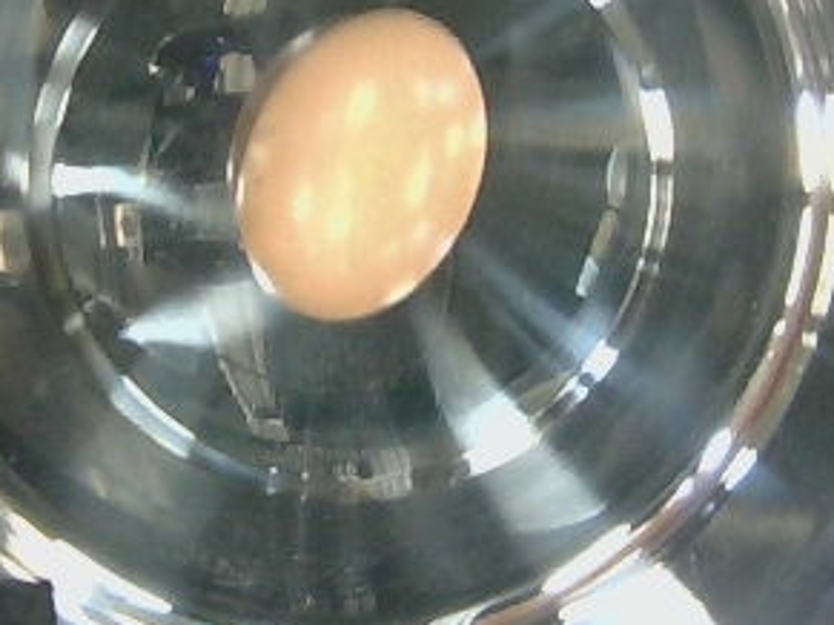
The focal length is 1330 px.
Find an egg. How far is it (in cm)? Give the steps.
Location: (365, 136)
Opposite edges: (359, 15), (359, 316)
Size in pixels = 316 - 15 = 301 px
Real size ≈ 5.8 cm
Distance from the camera = focal length × real size / size in pixels = 1330 × 5.8 / 301 = 25.6 cm
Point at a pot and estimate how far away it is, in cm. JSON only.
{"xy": [568, 551], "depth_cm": 27.1}
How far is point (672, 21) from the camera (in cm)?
26.8
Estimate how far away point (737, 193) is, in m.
0.273
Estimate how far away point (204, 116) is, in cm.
25.9
